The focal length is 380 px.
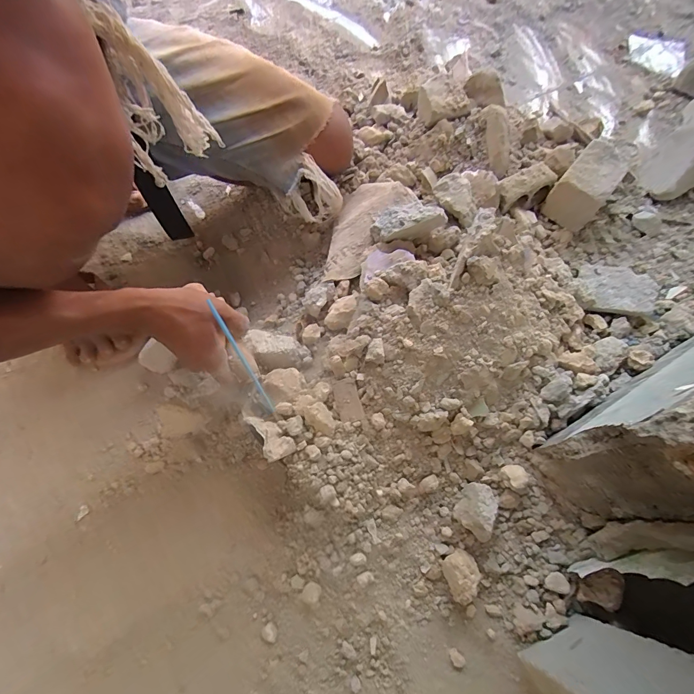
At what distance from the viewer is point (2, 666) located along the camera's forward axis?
0.390 m

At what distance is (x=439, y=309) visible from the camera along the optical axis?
1.387 ft

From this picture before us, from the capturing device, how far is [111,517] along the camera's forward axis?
1.501 feet

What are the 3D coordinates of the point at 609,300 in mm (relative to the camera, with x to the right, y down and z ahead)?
(380, -67, 557)

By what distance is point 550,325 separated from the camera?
496 millimetres

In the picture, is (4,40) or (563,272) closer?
(4,40)

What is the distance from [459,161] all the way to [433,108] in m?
0.087

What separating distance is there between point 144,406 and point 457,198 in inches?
20.85

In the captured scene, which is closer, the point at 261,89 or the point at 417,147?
the point at 261,89

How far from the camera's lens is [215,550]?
43.7cm

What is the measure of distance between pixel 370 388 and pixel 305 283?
0.225m

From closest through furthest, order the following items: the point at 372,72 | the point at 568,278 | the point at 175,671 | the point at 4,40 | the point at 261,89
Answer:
the point at 4,40
the point at 175,671
the point at 261,89
the point at 568,278
the point at 372,72

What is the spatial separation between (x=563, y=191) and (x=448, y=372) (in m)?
0.395

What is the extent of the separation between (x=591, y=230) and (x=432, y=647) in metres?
0.675

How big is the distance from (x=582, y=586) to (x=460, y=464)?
0.162m

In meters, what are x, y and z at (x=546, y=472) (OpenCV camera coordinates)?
(0.220, 0.139, 0.423)

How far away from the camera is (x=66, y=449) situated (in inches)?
19.52

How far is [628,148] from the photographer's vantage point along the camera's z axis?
78.3 cm

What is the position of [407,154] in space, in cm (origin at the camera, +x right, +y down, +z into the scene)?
(9.6, -30.8, 61.5)

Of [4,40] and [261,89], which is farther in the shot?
[261,89]

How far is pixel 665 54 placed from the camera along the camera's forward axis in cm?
93.5

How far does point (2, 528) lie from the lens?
1.461 feet

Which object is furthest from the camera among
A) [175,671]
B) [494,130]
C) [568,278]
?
[494,130]
